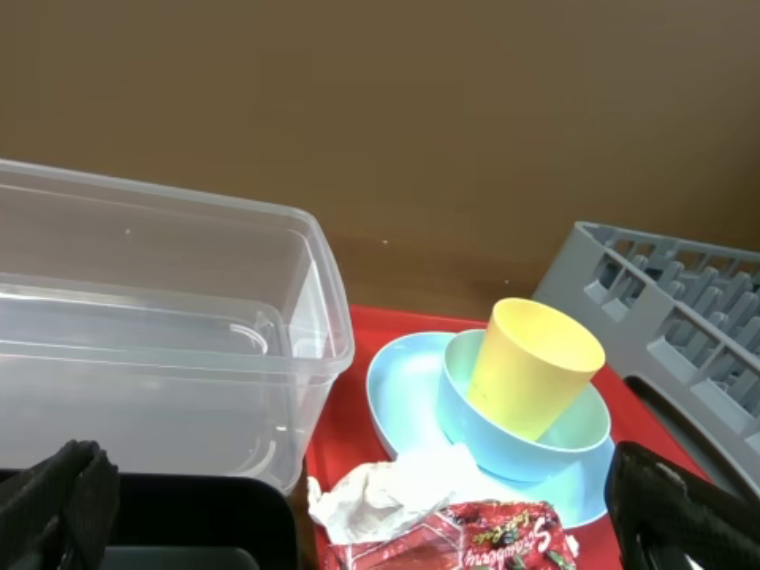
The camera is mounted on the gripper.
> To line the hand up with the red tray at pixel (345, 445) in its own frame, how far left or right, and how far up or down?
The gripper should go 1.0 cm to the left and 16.1 cm down.
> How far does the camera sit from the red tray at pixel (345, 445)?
About 32.5 cm from the camera.
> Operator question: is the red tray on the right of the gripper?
No.
